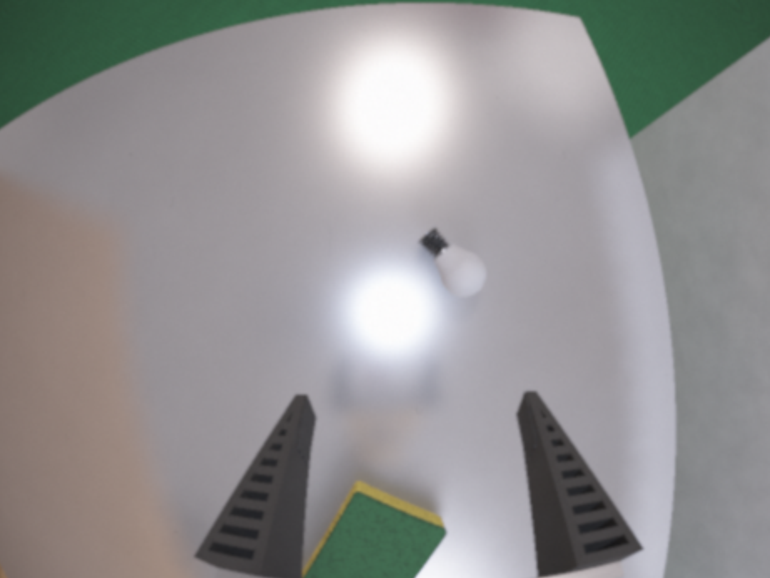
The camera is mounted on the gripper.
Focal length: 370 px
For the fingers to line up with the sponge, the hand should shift 3.0 centimetres left.
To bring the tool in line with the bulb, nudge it right.
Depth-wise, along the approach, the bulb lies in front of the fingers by 11.2 centimetres.
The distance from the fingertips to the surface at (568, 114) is 28.2 centimetres.
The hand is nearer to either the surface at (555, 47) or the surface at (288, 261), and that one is the surface at (288, 261).
